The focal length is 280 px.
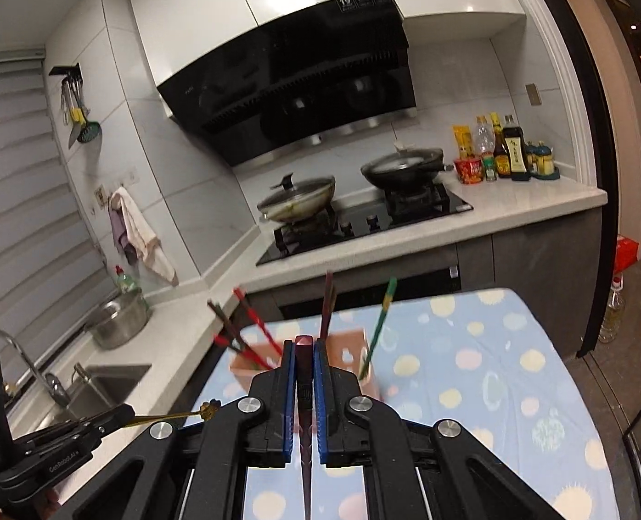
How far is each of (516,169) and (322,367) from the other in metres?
1.172

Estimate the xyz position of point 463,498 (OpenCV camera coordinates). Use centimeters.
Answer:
(3.3, 5.2, 4.0)

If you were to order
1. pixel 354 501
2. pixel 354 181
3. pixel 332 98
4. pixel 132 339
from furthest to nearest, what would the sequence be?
pixel 354 181, pixel 332 98, pixel 132 339, pixel 354 501

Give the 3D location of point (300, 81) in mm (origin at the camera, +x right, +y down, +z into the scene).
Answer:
(-63, -649, 885)

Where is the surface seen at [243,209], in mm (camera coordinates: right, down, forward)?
(-372, -247, 1335)

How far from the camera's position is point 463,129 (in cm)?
106.2

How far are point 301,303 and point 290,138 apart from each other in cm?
72.1

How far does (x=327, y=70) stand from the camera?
0.849 meters

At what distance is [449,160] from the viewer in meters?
1.170

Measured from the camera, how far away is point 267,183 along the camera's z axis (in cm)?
134.5

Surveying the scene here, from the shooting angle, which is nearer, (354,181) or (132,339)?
(132,339)

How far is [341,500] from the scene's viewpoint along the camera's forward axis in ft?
0.840

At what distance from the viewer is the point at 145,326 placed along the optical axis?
0.833 meters

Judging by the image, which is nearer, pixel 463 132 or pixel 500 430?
pixel 500 430

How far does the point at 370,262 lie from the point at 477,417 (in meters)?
0.545

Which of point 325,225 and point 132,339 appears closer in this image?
point 132,339

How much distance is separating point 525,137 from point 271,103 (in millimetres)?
1173

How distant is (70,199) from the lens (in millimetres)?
823

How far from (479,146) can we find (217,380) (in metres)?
1.338

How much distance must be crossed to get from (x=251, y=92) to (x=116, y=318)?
2.938ft

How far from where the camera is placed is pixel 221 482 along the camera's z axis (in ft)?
0.151

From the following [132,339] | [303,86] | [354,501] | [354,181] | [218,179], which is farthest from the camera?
[354,181]

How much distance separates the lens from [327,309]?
34.4cm
